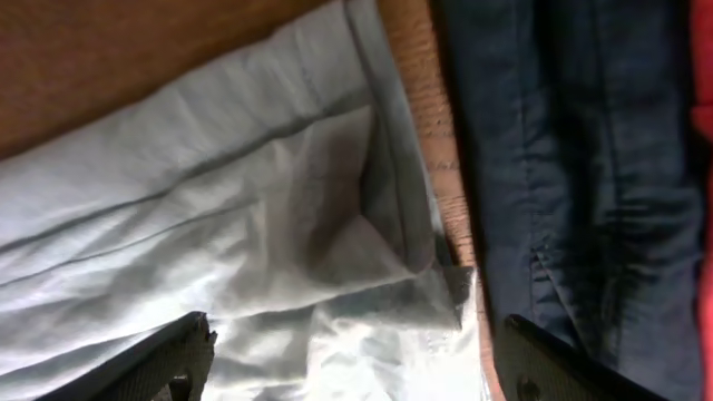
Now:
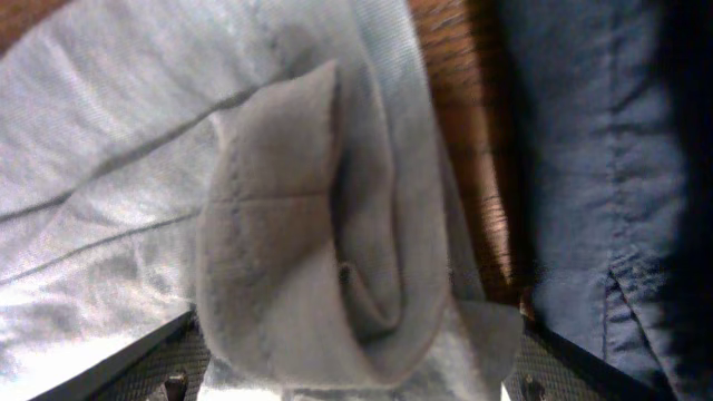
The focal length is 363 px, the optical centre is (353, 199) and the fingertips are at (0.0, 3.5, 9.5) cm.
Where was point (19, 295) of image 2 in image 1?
[125, 260]
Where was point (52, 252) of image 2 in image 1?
[155, 228]
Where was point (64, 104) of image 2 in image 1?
[179, 133]
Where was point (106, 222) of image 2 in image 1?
[193, 208]
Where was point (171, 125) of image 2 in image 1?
[243, 146]
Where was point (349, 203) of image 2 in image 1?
[368, 193]
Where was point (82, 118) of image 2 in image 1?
[189, 142]
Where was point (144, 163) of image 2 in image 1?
[224, 169]
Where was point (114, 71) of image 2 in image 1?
[215, 114]
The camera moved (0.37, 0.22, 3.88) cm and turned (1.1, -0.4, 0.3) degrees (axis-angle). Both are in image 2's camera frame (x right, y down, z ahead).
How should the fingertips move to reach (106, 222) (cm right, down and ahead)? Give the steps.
In image 1: (193, 208)
Lens distortion: small
With the camera's turn undone = (193, 208) rotated by (-1.1, 0.4, -0.3) degrees = (196, 216)
Shift in x = 196 - 106 = 90 px
Pixels from centre = 196 - 353 = -157 px
Depth = (focal length * move right - pixels from centre * move ahead) / shift = (363 * 0.37 - (-157) * 3.88) / 90 = (134.31 - (-609.16)) / 90 = 743.47 / 90 = 8.3 cm
Right of the camera = (x - centre x) * depth / focal length = (106 - 353) * 8.3 / 363 = -5.6 cm
Down from the camera = (y - centre y) * depth / focal length = (222 - 199) * 8.3 / 363 = 0.5 cm
Offset = (right, down, depth) - fingertips = (-5.6, 0.5, 8.3) - (0.0, 3.5, 9.5) = (-5.6, -3.0, -1.2) cm
Between the fingers? no
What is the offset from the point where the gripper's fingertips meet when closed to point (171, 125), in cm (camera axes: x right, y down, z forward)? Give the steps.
In image 1: (243, 146)
Lens distortion: small
With the camera's turn undone = (243, 146) rotated by (-1.1, 0.4, -0.3) degrees = (246, 154)
Shift in x = 246 - 171 = 75 px
Pixels from centre = 246 - 353 = -107 px
Depth = (focal length * move right - pixels from centre * move ahead) / shift = (363 * 0.37 - (-107) * 3.88) / 75 = (134.31 - (-415.16)) / 75 = 549.47 / 75 = 7.3 cm
Right of the camera = (x - centre x) * depth / focal length = (171 - 353) * 7.3 / 363 = -3.7 cm
Down from the camera = (y - centre y) * depth / focal length = (125 - 199) * 7.3 / 363 = -1.5 cm
Offset = (right, down, depth) - fingertips = (-3.7, -1.5, 7.3) - (0.0, 3.5, 9.5) = (-3.7, -5.0, -2.2) cm
Between the fingers? no
